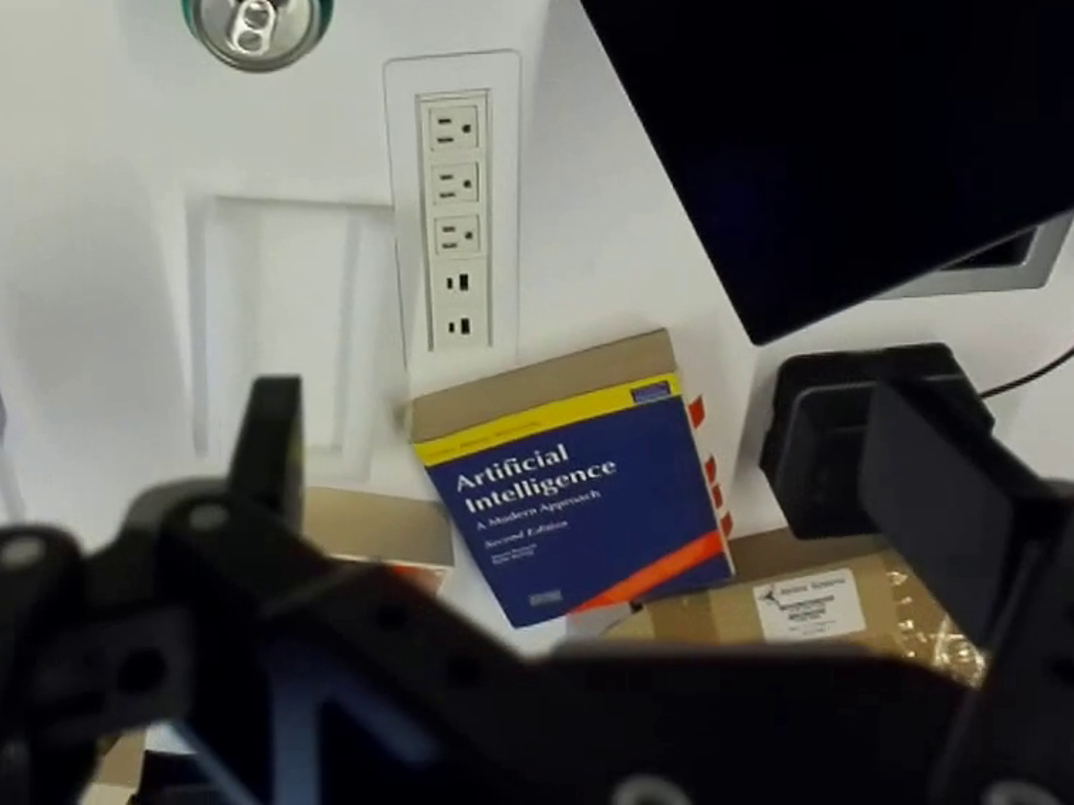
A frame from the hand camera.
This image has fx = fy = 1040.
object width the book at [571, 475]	18.3 centimeters
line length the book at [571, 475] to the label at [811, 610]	24.0 centimeters
